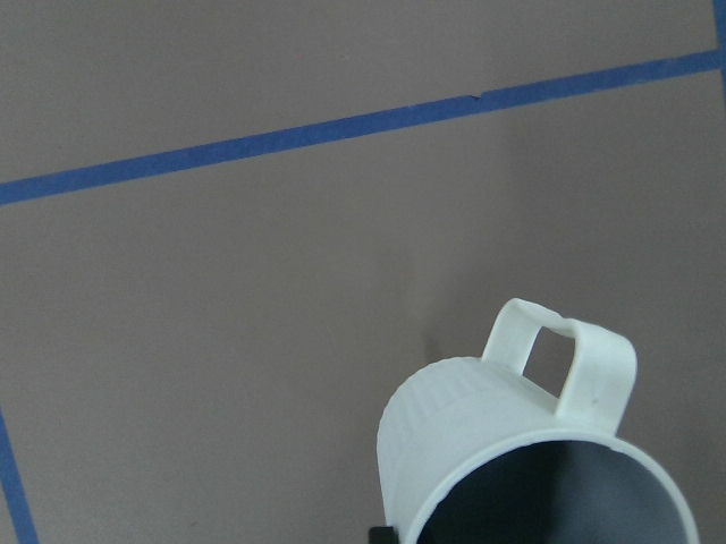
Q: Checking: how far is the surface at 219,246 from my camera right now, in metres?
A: 0.260
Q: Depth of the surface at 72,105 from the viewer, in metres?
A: 0.249
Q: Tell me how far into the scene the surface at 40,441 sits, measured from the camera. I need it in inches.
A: 10.4
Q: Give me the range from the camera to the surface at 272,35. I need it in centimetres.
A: 25.2
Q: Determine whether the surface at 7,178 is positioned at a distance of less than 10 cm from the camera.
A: no
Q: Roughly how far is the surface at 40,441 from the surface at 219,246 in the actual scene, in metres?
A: 0.133
